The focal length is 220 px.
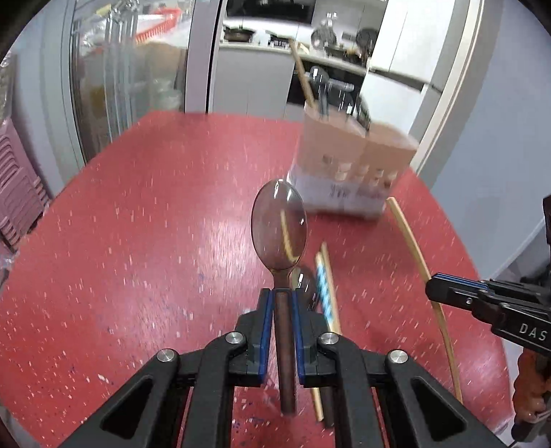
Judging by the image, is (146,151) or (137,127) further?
(137,127)

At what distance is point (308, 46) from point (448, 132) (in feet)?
6.531

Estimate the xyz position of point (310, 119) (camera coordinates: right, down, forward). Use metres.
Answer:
(0.039, -0.118, 0.230)

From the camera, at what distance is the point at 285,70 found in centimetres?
156.1

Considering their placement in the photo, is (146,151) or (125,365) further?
(146,151)

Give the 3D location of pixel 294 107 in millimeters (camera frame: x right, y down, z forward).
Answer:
(163, -1035, 1790)

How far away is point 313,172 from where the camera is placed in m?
0.279

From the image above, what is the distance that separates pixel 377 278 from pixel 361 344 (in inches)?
3.79

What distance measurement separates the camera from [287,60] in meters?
1.490

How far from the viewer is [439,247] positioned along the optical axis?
0.332 m

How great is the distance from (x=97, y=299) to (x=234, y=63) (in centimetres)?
203.6

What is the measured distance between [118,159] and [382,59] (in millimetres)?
1208

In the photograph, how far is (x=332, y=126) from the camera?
8.98 inches

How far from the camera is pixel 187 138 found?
0.445 meters

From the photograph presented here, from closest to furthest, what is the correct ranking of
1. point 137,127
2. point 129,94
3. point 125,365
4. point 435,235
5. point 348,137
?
1. point 125,365
2. point 348,137
3. point 435,235
4. point 137,127
5. point 129,94

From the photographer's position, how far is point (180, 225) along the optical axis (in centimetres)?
26.9

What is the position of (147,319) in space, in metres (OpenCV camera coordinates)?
(-0.127, 0.092, 0.178)

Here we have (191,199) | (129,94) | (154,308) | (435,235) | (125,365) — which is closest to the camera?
(125,365)

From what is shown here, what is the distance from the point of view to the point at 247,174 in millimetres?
372

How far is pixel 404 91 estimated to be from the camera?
592 millimetres

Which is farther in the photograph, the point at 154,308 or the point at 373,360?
the point at 154,308

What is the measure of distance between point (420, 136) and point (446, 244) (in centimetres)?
42.0

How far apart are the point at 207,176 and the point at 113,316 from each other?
0.833 ft
